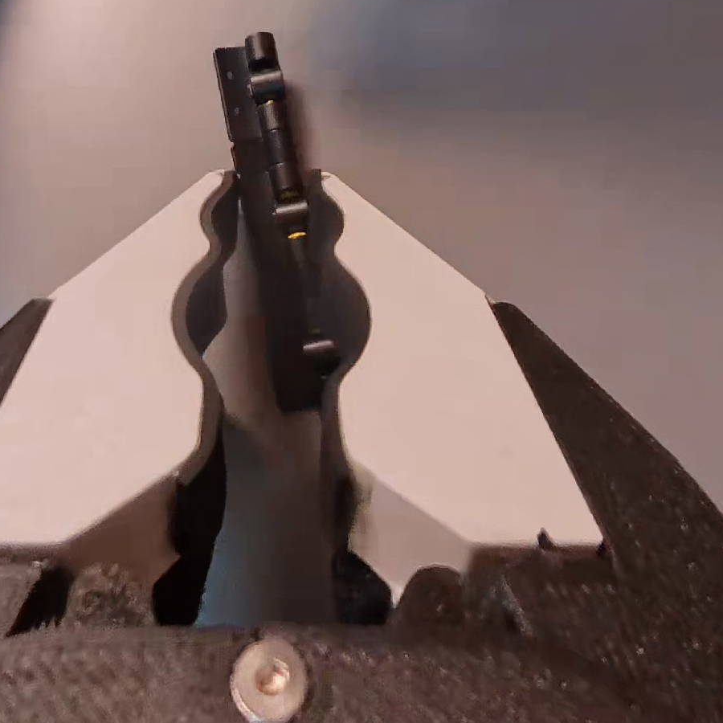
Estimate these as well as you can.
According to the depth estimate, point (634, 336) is 16.7cm from the camera.
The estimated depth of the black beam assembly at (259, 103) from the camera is 14.3cm.
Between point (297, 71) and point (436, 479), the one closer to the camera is point (436, 479).
